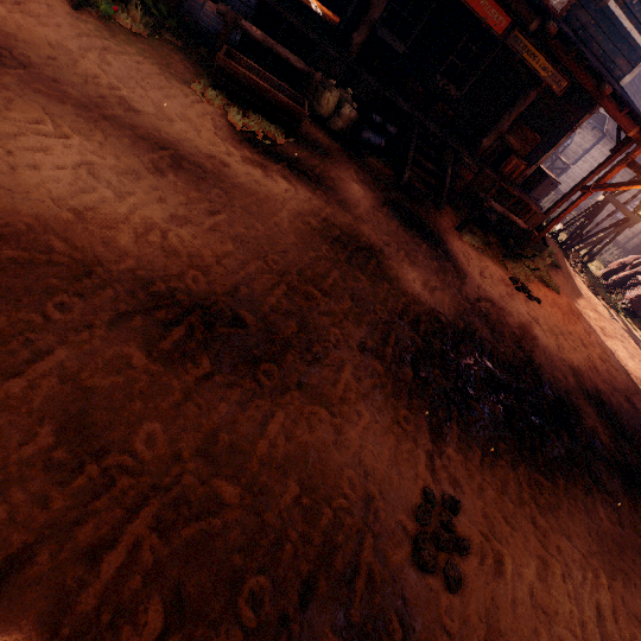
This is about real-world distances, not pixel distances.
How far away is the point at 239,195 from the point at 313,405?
8.56ft

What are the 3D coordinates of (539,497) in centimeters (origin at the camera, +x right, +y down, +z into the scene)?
(221, 179, 389)

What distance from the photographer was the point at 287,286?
3.72 metres

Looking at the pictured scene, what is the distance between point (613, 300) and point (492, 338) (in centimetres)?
1167

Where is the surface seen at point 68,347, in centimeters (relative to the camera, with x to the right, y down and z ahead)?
(-146, 15, 215)

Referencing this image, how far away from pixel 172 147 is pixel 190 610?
13.6 ft

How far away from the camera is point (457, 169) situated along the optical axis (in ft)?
30.2

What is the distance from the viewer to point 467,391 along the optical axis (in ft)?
14.6

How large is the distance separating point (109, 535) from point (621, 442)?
7.36 meters

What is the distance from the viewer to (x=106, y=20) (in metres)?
5.15

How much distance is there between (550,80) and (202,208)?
351 inches

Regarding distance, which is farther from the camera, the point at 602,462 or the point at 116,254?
the point at 602,462

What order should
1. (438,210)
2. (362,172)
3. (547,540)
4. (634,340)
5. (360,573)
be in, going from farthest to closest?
(634,340)
(438,210)
(362,172)
(547,540)
(360,573)

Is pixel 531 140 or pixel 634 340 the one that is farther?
pixel 634 340

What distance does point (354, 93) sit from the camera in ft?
28.0

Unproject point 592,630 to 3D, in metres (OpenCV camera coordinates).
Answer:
(2.20, 2.51, 3.12)

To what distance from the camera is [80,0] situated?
4694 millimetres

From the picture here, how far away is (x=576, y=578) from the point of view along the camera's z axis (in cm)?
344

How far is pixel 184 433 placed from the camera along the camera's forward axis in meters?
2.24

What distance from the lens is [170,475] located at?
2.05 m

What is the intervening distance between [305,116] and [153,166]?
3189 millimetres

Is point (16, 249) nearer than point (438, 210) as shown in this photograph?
Yes

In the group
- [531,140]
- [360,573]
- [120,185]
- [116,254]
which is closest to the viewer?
[360,573]
